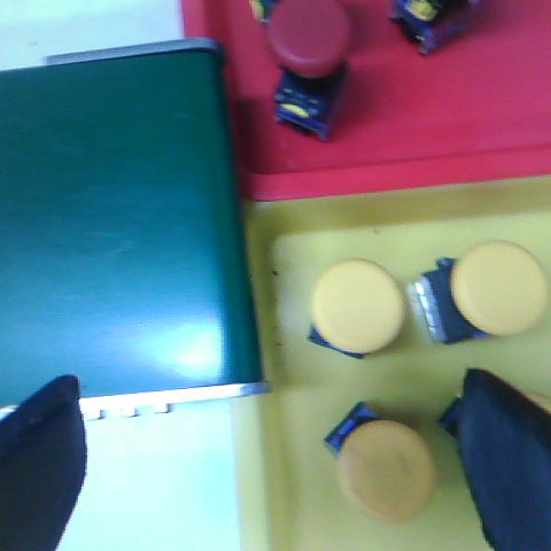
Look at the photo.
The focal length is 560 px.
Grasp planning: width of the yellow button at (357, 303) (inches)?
1.5 inches.
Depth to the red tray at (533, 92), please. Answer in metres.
0.321 metres.
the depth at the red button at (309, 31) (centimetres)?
25.0 centimetres.
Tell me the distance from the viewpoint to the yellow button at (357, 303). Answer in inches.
9.0 inches.
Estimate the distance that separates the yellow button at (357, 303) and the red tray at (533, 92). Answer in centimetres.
18.4 centimetres.
